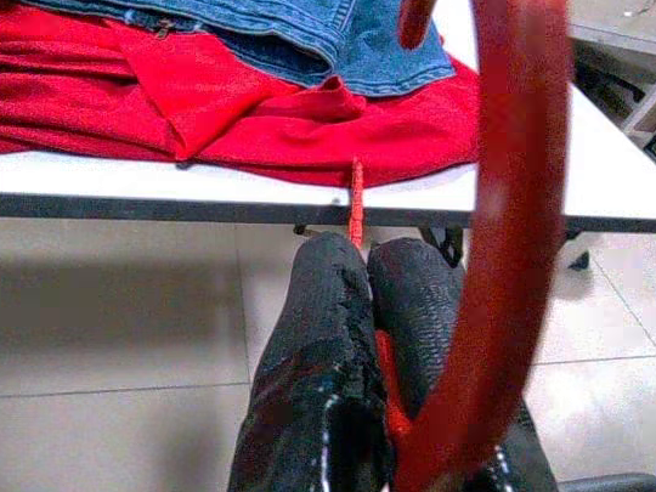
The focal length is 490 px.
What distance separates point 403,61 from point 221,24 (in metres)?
0.128

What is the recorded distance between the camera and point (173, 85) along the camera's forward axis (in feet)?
0.849

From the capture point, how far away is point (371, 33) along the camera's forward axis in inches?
13.23

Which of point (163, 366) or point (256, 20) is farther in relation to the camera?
point (163, 366)

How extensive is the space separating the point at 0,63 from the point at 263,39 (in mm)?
147

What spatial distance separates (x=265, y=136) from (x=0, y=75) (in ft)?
0.424

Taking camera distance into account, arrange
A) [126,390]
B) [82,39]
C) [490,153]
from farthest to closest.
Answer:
[126,390] → [82,39] → [490,153]

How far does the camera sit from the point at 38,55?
24.7 centimetres

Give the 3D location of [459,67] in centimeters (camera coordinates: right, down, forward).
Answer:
(10.7, -14.5, 38.5)

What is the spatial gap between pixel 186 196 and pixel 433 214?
133mm

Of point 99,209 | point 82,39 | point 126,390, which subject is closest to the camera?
point 99,209

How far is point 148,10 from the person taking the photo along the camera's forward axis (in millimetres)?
287

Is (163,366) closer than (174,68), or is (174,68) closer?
(174,68)

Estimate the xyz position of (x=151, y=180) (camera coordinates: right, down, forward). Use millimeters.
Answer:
(-84, -31, 228)

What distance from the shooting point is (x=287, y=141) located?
26.0cm

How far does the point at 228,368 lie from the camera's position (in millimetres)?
940

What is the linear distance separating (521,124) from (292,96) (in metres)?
0.252

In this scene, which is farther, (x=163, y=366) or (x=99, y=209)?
(x=163, y=366)

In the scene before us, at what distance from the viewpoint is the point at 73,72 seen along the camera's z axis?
0.818 ft

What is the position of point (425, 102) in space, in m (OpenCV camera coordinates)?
(0.064, -0.093, 0.311)

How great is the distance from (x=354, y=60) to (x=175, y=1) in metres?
0.119

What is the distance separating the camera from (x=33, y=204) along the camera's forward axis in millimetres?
209

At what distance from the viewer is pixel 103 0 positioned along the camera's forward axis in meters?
0.279
